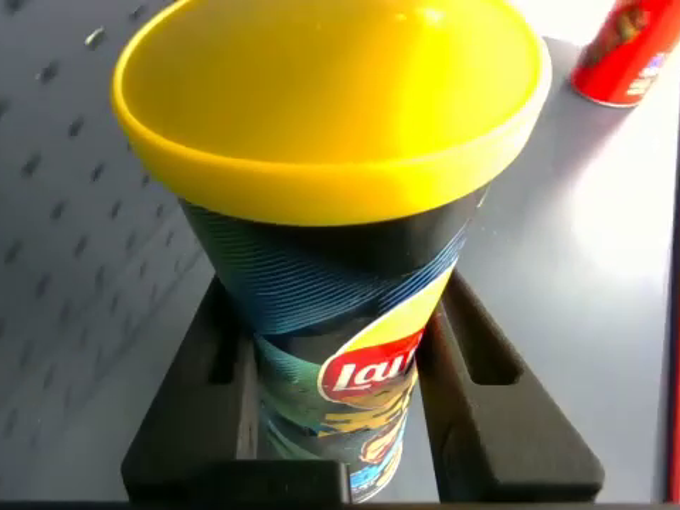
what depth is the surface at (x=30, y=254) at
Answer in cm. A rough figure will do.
18 centimeters
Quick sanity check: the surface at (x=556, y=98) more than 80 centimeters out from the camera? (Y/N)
N
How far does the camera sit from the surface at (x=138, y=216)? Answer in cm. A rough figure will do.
24 centimeters
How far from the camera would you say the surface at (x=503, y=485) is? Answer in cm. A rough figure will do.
6 centimeters
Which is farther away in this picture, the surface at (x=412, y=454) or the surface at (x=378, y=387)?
the surface at (x=412, y=454)
